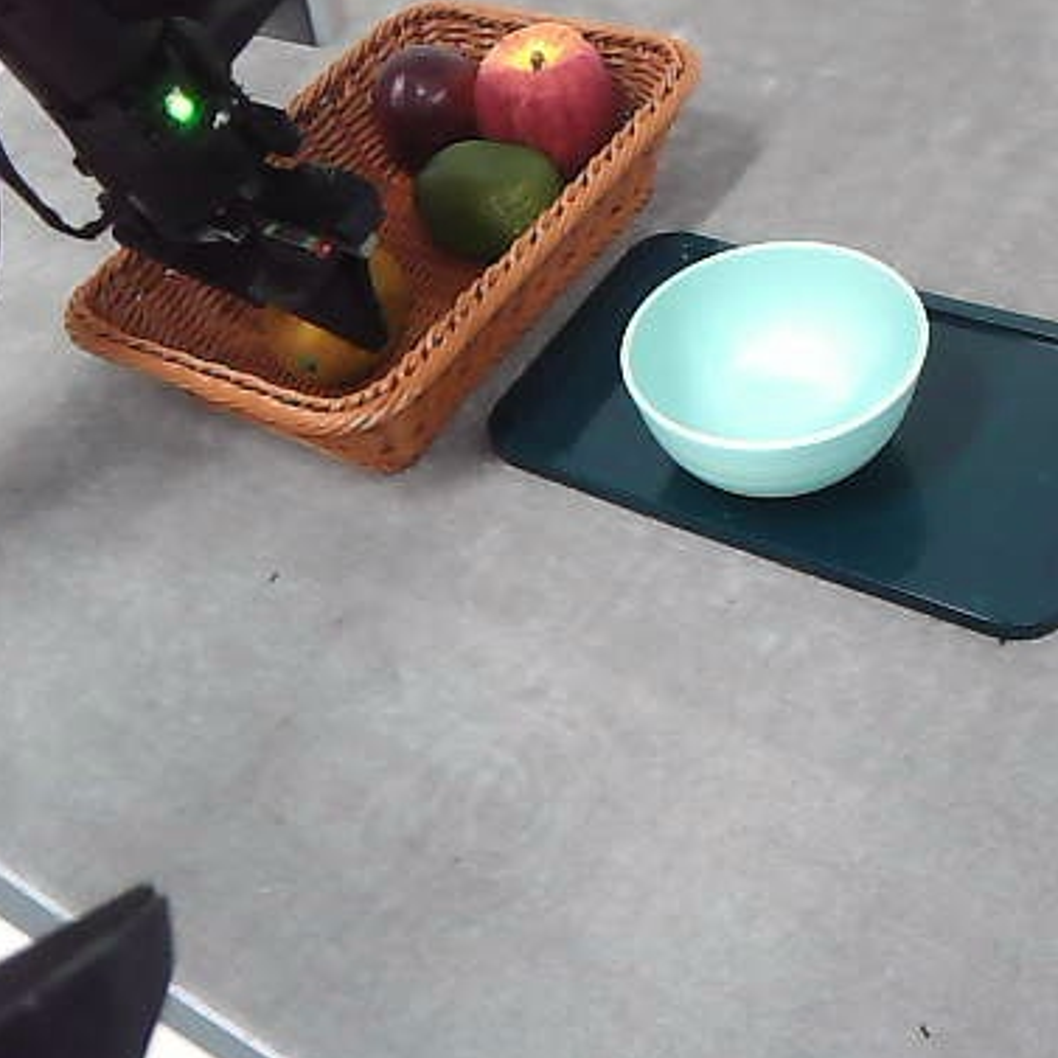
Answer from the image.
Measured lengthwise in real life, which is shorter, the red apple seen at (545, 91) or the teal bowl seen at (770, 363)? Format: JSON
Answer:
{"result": "red apple"}
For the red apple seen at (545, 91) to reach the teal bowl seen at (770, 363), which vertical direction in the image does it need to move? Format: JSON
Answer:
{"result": "down"}
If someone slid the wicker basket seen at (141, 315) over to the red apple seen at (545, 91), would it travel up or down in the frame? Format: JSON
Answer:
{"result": "up"}
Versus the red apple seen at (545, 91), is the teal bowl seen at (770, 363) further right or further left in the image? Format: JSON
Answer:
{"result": "right"}
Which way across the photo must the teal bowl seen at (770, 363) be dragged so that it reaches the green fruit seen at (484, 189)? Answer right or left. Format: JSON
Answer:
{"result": "left"}
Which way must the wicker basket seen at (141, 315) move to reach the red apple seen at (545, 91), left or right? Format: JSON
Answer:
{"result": "right"}
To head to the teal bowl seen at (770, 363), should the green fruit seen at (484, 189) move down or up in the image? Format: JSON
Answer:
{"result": "down"}
